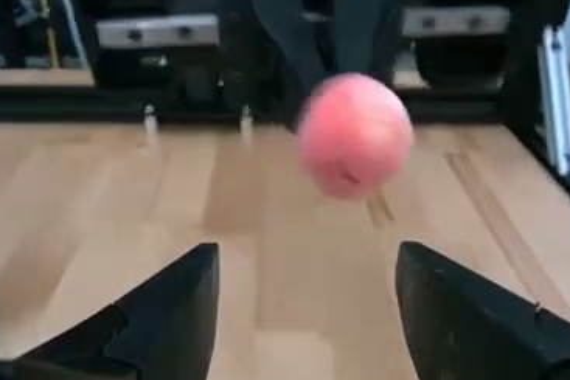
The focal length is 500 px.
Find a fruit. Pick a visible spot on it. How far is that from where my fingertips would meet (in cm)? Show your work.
Where the fingertips would meet: pixel (312, 269), depth: about 11.0 cm
Fruit: pixel (354, 134), depth: about 13.0 cm
Forward = object depth - fingertip depth = 13.0 - 11.0 = 2.0 cm
Right of the fingertips: about 1.3 cm
Down from the fingertips: about -3.1 cm
Distance = sqrt(forward^2 + right^2 + down^2) = sqrt(2.0^2 + 1.3^2 + (-3.1)^2) = 3.9 cm
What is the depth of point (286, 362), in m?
0.300
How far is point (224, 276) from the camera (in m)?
0.364
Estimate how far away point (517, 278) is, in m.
0.364
